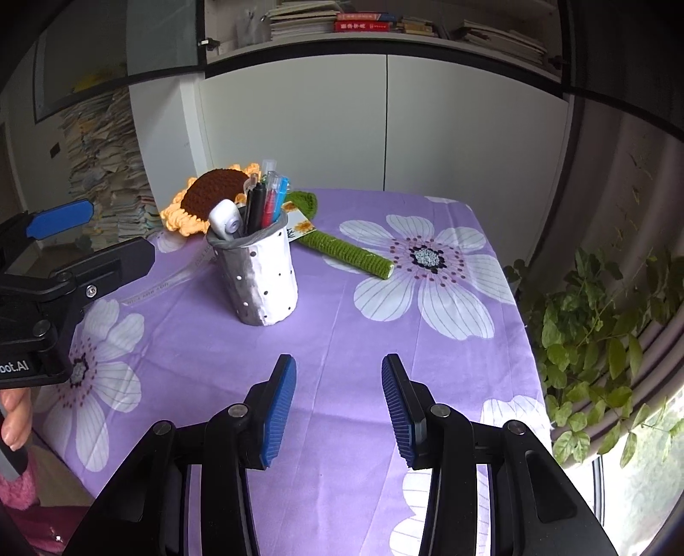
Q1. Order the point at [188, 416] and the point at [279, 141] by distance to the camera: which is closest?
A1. The point at [188, 416]

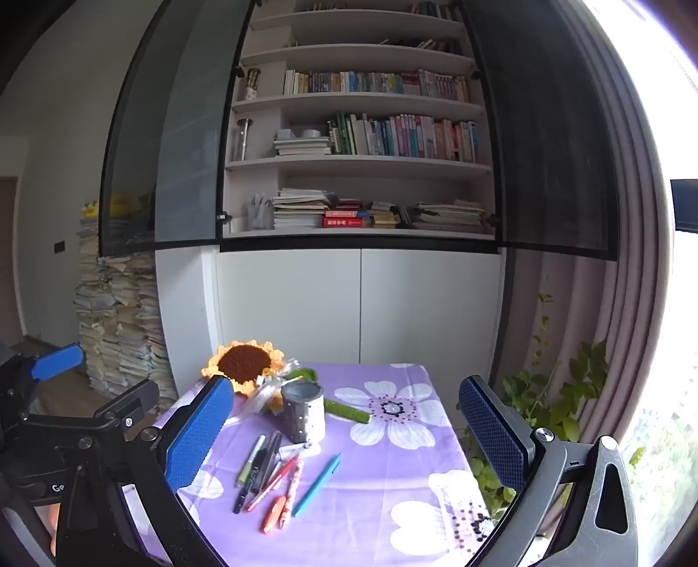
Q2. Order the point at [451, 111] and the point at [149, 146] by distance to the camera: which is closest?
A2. The point at [149, 146]

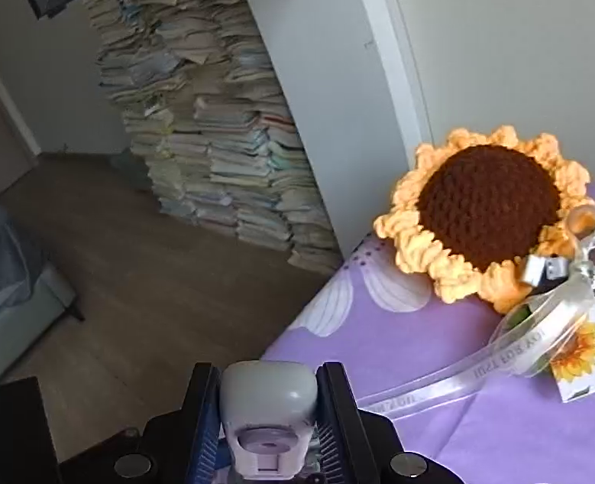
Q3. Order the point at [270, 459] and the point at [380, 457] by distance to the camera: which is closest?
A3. The point at [380, 457]

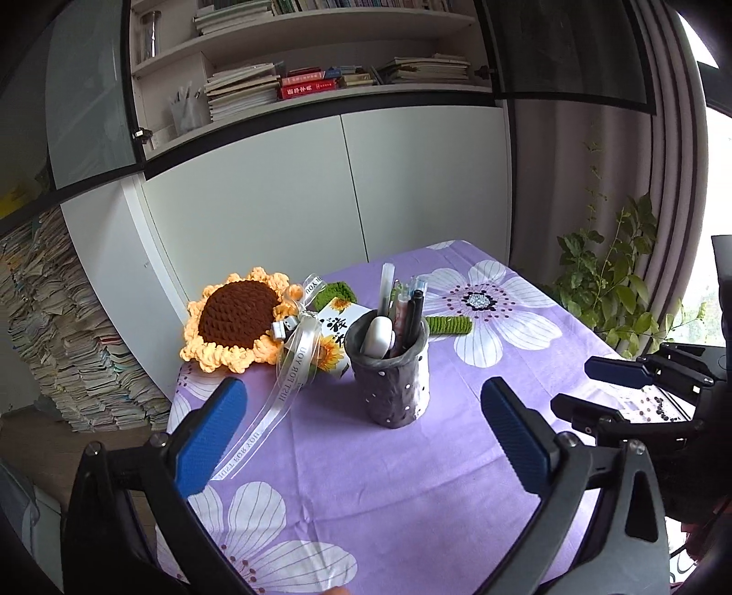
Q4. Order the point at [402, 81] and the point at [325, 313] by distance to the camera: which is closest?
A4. The point at [325, 313]

